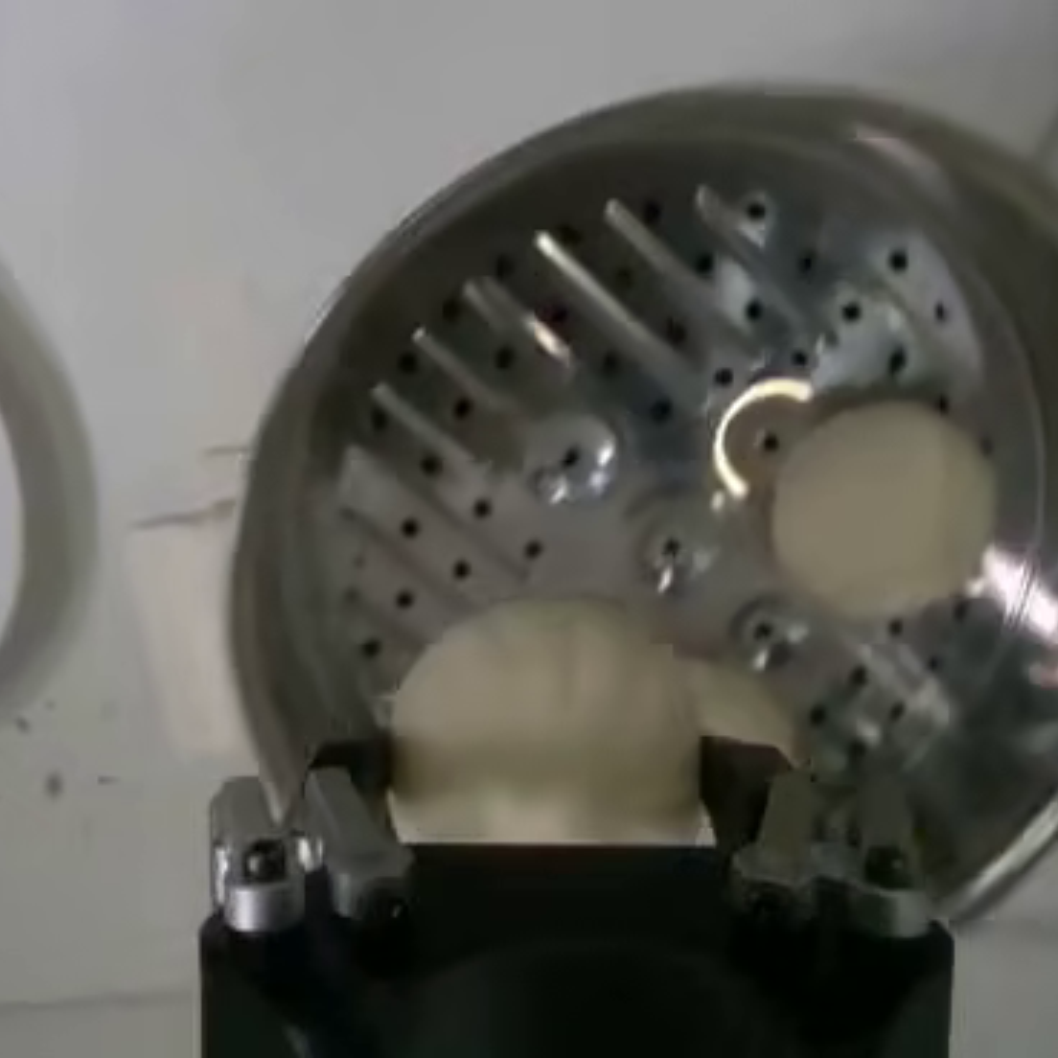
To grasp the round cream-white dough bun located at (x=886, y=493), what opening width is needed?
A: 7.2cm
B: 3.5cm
A

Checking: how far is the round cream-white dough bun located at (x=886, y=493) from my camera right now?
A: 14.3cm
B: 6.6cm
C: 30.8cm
C

